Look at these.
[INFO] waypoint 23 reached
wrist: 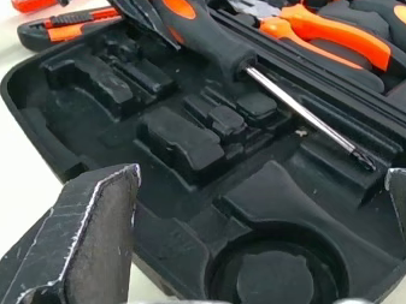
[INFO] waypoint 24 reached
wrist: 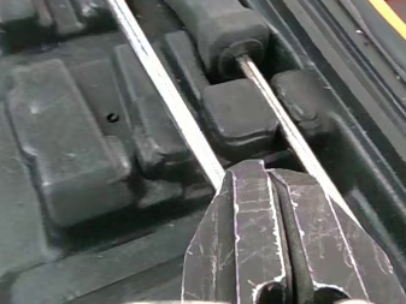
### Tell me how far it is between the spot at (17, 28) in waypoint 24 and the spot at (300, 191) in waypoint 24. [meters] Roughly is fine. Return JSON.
{"answer_m": 0.12}

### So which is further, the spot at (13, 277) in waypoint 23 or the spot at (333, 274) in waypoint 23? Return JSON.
{"answer": "spot at (333, 274) in waypoint 23"}

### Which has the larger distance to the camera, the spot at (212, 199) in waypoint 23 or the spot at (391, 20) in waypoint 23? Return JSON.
{"answer": "spot at (391, 20) in waypoint 23"}

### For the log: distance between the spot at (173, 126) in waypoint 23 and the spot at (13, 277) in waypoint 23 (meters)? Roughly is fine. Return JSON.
{"answer_m": 0.20}

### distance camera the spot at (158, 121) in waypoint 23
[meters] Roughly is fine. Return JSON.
{"answer_m": 0.26}

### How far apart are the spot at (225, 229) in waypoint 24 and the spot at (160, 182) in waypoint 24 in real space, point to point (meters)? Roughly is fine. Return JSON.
{"answer_m": 0.05}

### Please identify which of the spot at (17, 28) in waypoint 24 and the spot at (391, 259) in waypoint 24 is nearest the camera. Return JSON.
{"answer": "spot at (391, 259) in waypoint 24"}

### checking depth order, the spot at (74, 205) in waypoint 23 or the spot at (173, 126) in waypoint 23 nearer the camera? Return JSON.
{"answer": "spot at (74, 205) in waypoint 23"}

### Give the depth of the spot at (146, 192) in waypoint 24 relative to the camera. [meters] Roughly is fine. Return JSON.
{"answer_m": 0.13}

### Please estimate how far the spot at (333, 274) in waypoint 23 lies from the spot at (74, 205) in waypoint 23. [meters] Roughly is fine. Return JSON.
{"answer_m": 0.14}

